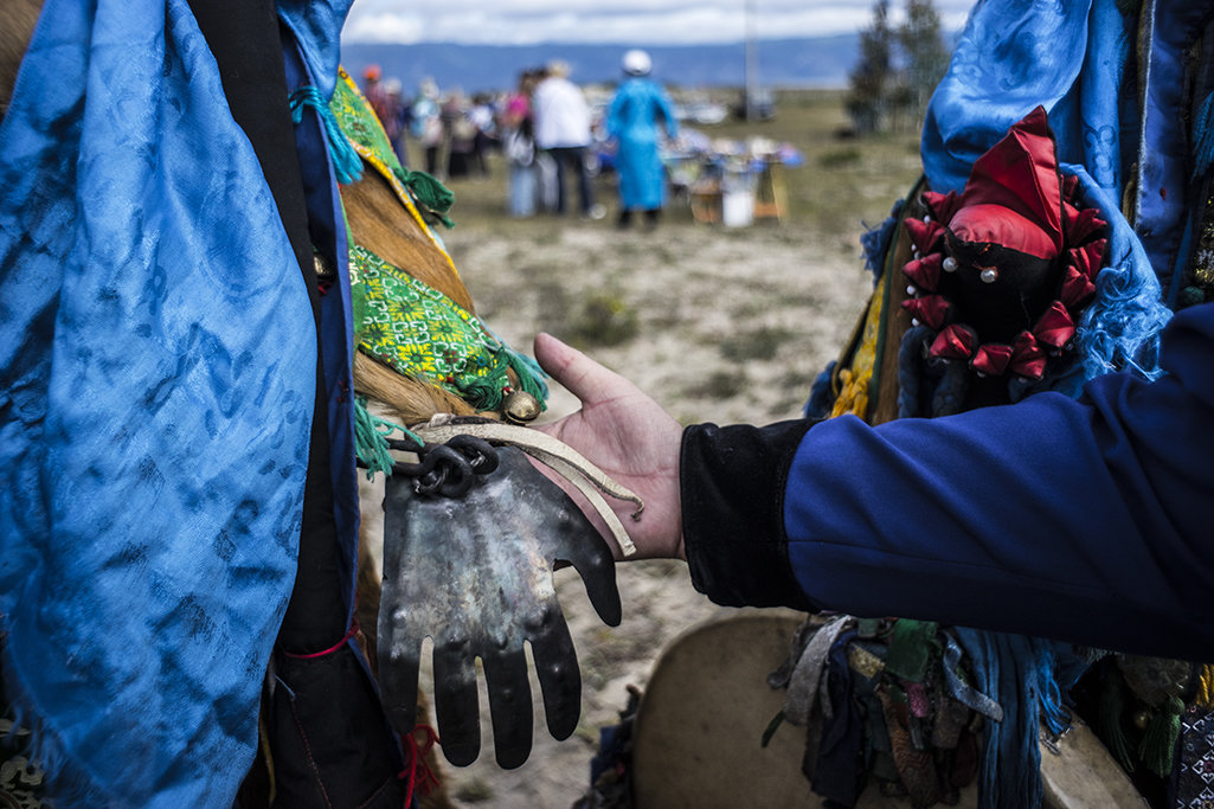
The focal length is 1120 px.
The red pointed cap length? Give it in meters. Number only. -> 0.088
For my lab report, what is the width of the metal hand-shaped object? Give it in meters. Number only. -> 0.136
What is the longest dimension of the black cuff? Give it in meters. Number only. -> 0.104
